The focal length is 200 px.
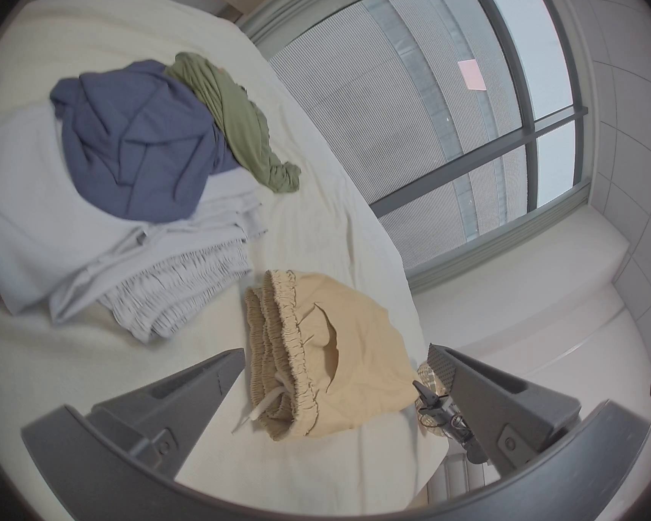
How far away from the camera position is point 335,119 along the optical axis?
119.1cm

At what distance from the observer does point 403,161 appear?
1369 millimetres

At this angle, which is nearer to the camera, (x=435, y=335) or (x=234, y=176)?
(x=234, y=176)

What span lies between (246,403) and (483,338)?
6.931 ft

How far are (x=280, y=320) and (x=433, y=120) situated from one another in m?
1.66

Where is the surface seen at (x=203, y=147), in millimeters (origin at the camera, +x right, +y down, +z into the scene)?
(-139, -125, 180)

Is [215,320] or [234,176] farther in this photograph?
[234,176]

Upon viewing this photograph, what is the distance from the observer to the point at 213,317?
15.8cm

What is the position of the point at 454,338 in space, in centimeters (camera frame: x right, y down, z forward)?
(125.6, 78.1, 163.5)

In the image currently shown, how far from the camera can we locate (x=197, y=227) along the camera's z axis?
6.05 inches

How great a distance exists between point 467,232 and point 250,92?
210.4 centimetres

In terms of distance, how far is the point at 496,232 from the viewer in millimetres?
1576

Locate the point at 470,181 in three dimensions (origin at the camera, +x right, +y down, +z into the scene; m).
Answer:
(1.249, -0.672, 1.359)

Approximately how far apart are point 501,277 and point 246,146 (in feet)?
7.79

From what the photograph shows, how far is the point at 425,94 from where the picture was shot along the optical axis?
3.292 ft

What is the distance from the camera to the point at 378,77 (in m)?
0.97

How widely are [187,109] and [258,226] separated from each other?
16.6cm

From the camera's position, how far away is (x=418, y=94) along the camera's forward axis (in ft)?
3.32

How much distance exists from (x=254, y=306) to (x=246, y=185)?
0.526ft

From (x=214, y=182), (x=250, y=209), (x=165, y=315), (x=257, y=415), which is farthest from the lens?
(x=250, y=209)

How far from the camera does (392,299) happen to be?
2.375 ft

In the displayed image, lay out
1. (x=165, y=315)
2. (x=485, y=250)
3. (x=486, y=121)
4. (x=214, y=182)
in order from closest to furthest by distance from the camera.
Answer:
(x=165, y=315)
(x=214, y=182)
(x=486, y=121)
(x=485, y=250)

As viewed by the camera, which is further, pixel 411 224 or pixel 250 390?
pixel 411 224
